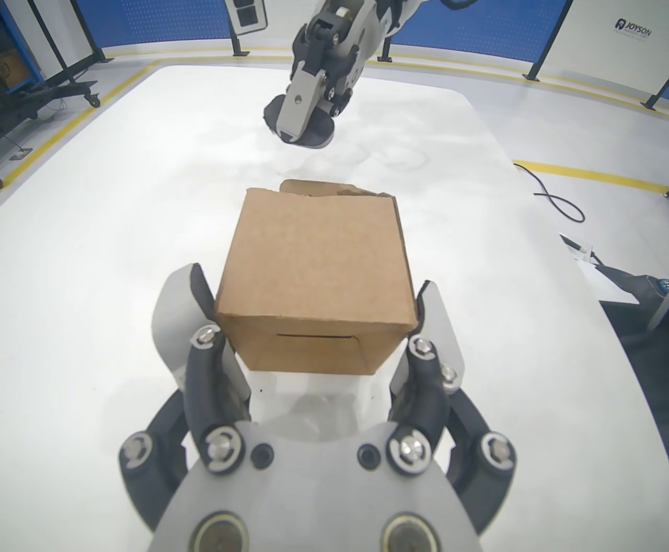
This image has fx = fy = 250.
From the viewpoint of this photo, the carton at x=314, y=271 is 100 mm away.
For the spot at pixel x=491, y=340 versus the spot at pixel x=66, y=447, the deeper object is the spot at pixel x=491, y=340.
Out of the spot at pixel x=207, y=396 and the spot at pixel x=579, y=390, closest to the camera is the spot at pixel x=207, y=396.
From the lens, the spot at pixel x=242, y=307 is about 90 mm away.
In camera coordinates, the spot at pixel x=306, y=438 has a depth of 136 mm.
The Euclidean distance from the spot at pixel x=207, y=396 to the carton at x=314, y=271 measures 56 mm.
